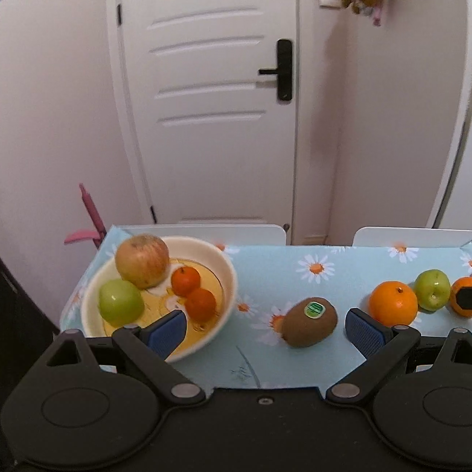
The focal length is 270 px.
With an aperture of 0.15 m, is the gripper too narrow for the brown kiwi at (302, 330)?
a) No b) Yes
a) No
Consider the orange at (393, 304). Is the brown kiwi at (302, 330) to its right or its left in the image?
a) right b) left
b) left
The brown kiwi at (302, 330) doesn't move. Which way, right or left, does the green apple at (431, 285) need to travel in the image to reach it?
a) right b) left
b) left
